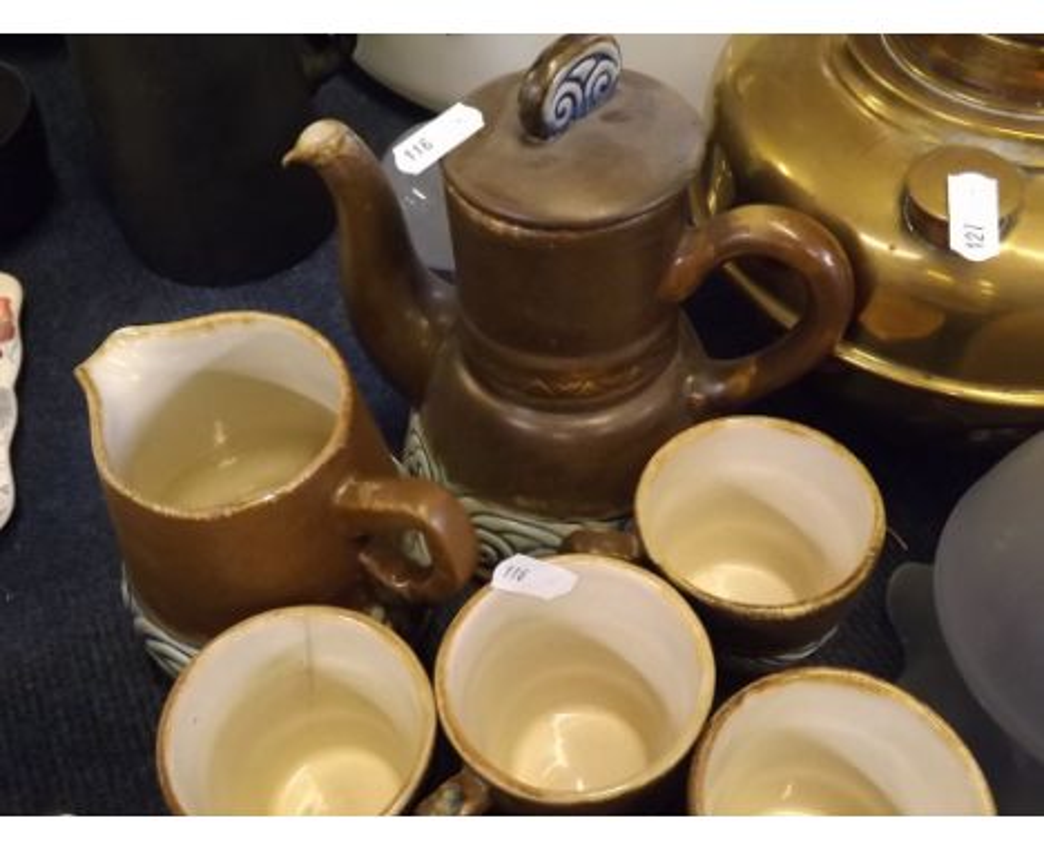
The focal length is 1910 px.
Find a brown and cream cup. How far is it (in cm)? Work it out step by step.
Position in the image: (833, 752)
Opposite edges: (697, 746), (978, 766)
Apparent span = √((978 − 697)² + (766 − 746)²) = 282 px
True span ≈ 8.1 cm
Depth = focal length × true span ÷ apparent span = 1910 × 8.1 ÷ 282 = 54.9 cm
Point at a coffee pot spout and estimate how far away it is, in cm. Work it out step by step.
Position in the image: (378, 259)
Opposite edges: (324, 119), (422, 398)
Apparent span = √((422 − 324)² + (398 − 119)²) = 296 px
True span ≈ 9.1 cm
Depth = focal length × true span ÷ apparent span = 1910 × 9.1 ÷ 296 = 58.7 cm
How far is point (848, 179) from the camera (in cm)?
60.5
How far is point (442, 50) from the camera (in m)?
0.777
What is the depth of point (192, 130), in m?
0.703
